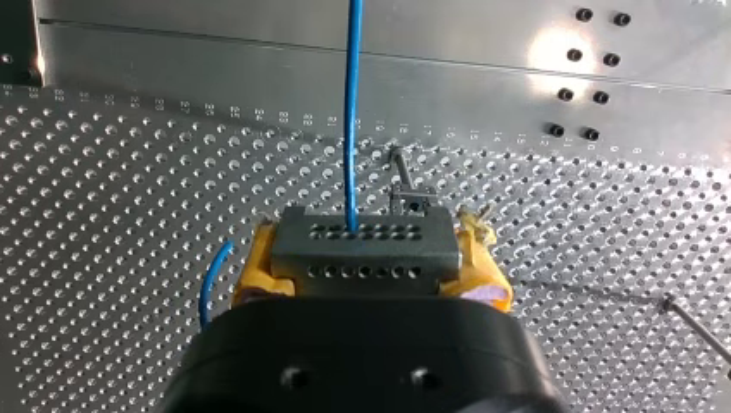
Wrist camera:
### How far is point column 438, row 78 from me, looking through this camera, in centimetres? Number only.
43.5

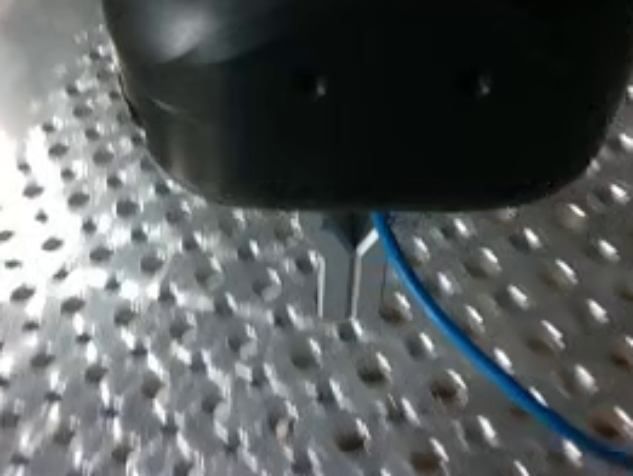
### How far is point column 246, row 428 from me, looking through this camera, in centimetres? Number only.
19.9

